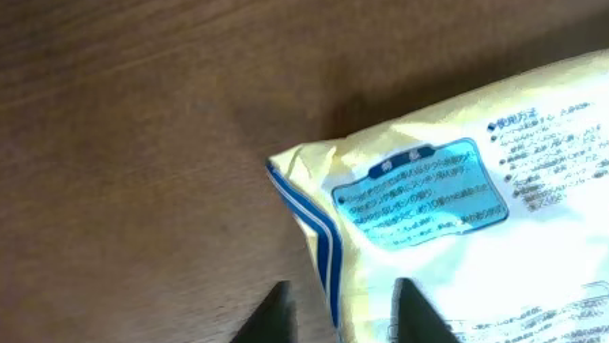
Input: Could you estimate how far the packet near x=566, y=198 is from the fingertips of the gripper? (in centimeters) Round it. Format: JSON
Output: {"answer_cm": 10}
